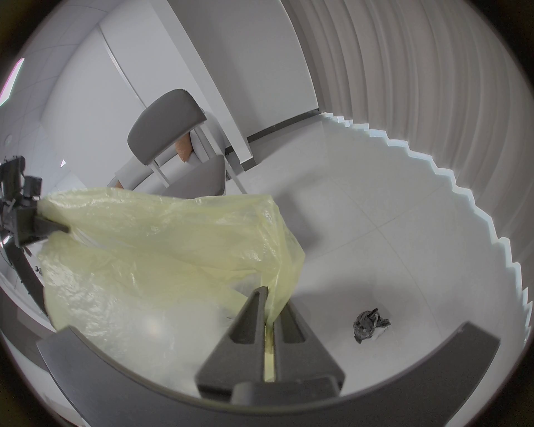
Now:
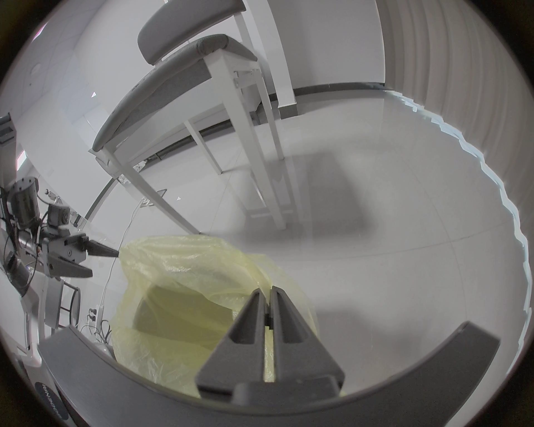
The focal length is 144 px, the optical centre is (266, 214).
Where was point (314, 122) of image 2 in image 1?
[270, 169]
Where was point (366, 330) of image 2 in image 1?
[333, 295]
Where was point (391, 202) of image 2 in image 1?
[330, 218]
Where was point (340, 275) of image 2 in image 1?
[308, 271]
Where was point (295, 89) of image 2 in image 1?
[247, 138]
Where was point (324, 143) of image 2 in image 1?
[280, 187]
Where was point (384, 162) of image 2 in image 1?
[322, 191]
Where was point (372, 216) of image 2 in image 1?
[319, 232]
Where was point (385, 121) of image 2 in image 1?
[321, 150]
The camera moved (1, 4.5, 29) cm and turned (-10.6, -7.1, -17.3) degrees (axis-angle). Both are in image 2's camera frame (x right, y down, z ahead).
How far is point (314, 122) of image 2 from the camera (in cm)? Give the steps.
In image 1: (270, 169)
Lens distortion: too large to triangulate
Depth by eye ≈ 80.8 cm
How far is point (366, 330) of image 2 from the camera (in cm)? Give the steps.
In image 1: (333, 295)
Lens distortion: too large to triangulate
Depth by eye ≈ 21.7 cm
